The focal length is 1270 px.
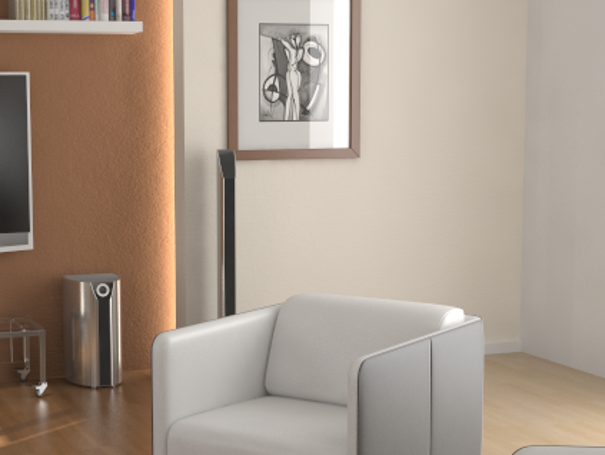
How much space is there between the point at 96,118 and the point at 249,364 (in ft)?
7.91

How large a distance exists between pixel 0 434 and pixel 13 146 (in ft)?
5.11

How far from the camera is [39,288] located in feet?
20.9

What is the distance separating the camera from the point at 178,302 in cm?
655

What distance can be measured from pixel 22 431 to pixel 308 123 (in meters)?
2.26

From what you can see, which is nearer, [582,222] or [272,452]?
[272,452]

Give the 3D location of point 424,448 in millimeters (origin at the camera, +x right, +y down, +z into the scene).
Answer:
(377, 692, 4009)

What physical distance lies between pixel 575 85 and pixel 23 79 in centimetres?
282

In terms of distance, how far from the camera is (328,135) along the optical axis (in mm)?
6662

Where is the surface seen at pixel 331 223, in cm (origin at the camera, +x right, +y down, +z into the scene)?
(15, -2, 672)

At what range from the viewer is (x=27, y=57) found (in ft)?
20.5

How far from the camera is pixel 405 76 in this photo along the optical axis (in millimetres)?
6820

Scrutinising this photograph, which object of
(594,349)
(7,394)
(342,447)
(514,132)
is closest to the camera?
(342,447)

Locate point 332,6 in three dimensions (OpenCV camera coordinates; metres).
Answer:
(0.15, -1.14, 6.61)

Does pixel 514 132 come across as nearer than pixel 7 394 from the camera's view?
No

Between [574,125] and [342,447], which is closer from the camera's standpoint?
[342,447]

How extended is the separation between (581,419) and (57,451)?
2297 mm

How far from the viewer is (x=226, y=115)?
6.44 m

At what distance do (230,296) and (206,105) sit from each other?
3.20 feet

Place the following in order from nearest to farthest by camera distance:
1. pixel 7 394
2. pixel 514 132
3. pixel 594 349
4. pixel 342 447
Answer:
pixel 342 447
pixel 7 394
pixel 594 349
pixel 514 132

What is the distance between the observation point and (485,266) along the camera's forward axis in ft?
23.4

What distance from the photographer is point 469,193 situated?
7042 mm

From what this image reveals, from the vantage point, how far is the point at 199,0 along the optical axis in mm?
6325
